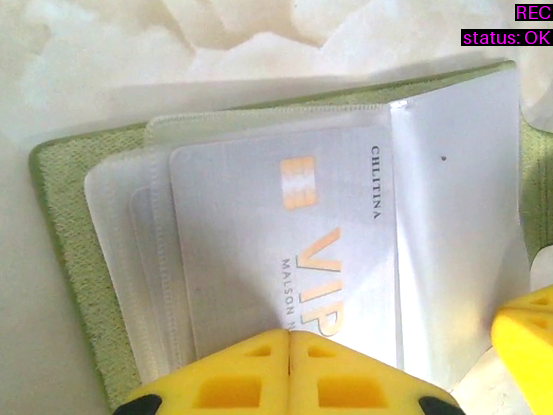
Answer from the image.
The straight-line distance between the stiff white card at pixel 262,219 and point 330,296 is 1 inch.
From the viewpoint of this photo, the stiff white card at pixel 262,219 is 4 inches away.
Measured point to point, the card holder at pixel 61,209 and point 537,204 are 6 inches apart.
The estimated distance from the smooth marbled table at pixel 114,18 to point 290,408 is 3 inches.
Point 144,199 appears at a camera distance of 3 inches.
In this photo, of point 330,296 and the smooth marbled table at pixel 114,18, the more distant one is point 330,296.
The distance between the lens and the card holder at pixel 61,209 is 3 inches.
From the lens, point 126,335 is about 3 inches away.
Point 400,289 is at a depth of 5 inches.
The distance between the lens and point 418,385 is 3 inches.
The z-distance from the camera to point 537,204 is 6 inches.
